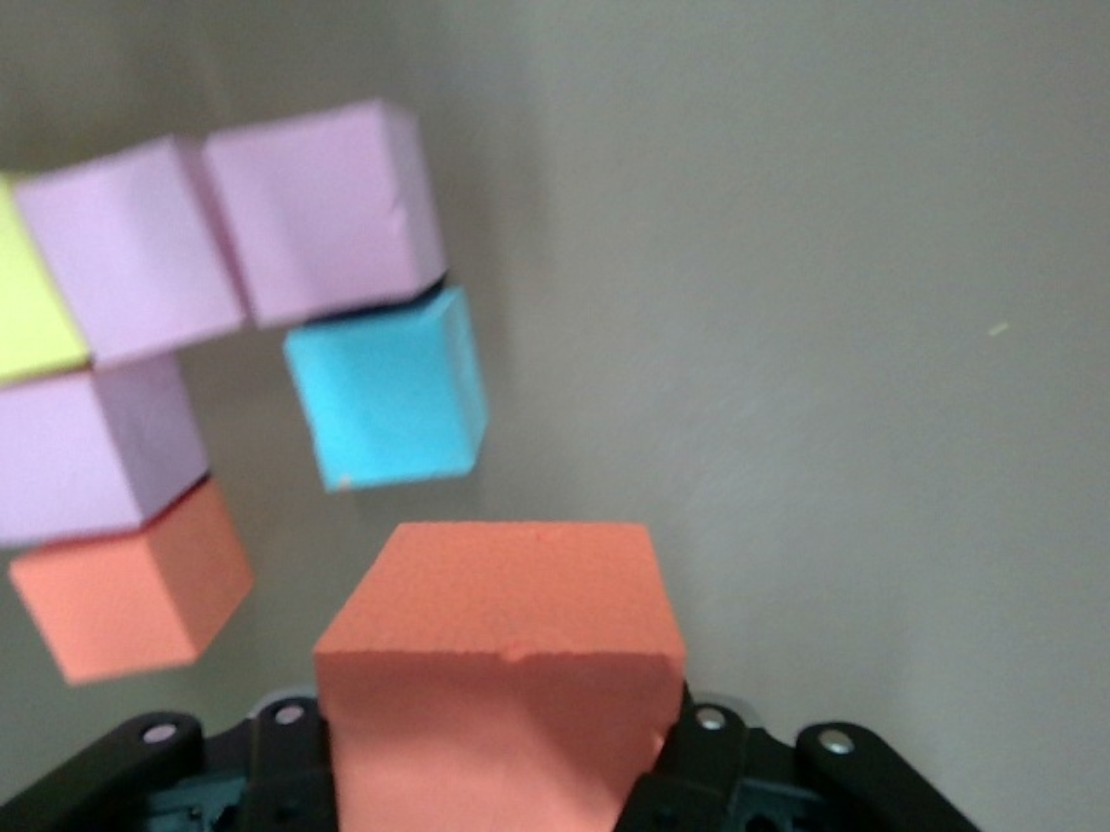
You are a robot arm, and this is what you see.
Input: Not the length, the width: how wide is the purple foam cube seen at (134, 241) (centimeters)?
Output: 5.9cm
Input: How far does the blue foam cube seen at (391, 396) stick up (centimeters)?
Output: Its top is 5.8cm up.
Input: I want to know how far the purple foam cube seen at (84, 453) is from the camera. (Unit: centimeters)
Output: Maybe 25.4cm.
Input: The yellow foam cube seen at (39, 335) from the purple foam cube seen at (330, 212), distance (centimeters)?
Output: Around 11.4cm.
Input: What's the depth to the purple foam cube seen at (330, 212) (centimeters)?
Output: About 22.6cm.
